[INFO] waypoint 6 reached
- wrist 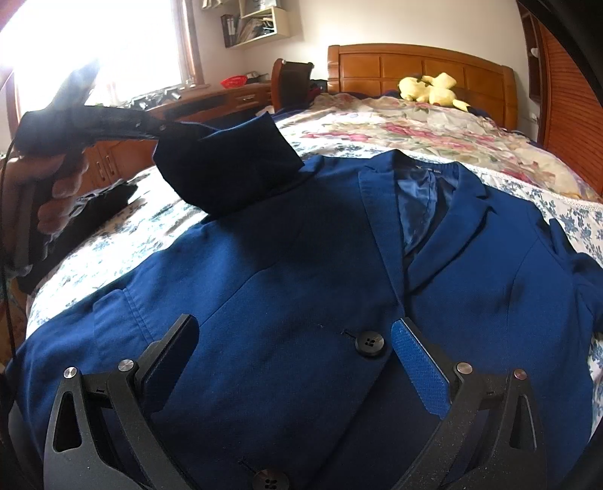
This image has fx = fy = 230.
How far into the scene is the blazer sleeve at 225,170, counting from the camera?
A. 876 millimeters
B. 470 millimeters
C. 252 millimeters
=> C
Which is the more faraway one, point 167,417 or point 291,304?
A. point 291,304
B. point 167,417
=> A
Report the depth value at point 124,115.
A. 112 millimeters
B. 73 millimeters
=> A
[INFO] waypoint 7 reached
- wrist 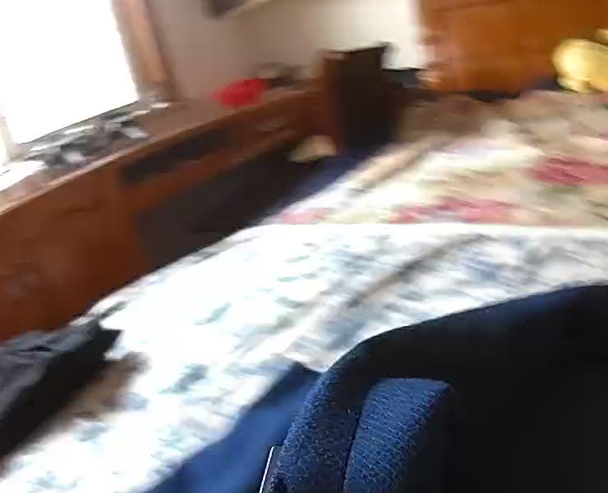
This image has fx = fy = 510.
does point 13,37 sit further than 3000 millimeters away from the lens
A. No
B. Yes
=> A
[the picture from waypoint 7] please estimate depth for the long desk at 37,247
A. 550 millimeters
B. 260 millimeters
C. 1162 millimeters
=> C
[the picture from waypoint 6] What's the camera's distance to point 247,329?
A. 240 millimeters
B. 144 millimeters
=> B
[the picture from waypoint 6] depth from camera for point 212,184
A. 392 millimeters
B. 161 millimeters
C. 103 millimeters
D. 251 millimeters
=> D
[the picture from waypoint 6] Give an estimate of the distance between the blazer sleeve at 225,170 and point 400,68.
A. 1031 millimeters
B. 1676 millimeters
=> B
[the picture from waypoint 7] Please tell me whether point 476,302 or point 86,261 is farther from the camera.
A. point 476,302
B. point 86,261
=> B
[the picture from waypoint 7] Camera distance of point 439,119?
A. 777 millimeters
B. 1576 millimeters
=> B
